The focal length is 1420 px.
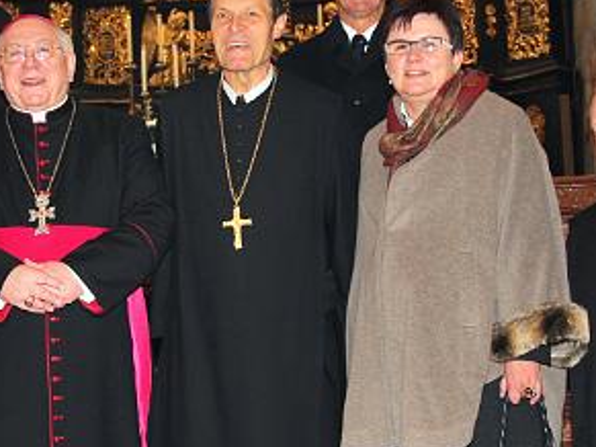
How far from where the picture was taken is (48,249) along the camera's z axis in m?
3.96

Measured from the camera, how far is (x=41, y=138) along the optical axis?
406 centimetres

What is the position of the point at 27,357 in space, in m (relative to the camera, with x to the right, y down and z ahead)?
(-0.75, 0.37, 3.93)

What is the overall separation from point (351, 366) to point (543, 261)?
588 millimetres

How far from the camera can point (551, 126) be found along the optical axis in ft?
47.0

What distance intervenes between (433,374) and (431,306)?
0.58 feet

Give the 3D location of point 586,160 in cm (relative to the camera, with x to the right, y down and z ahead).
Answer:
(280, -60, 1391)

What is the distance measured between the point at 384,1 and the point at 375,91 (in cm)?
33

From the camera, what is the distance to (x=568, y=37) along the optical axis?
48.4 feet

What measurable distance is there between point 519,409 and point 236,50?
127cm

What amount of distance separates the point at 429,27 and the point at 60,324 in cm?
129

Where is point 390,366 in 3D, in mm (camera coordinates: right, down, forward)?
(243, 375, 3730)

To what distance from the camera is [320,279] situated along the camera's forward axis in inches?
158

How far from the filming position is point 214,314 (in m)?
3.97

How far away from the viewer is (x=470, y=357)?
363 centimetres

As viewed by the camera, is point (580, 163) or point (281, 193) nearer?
point (281, 193)

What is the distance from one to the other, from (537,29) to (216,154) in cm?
1118

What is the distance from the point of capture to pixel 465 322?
3656 mm

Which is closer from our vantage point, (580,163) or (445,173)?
(445,173)

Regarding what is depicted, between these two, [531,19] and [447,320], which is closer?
[447,320]

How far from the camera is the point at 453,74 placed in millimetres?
3810
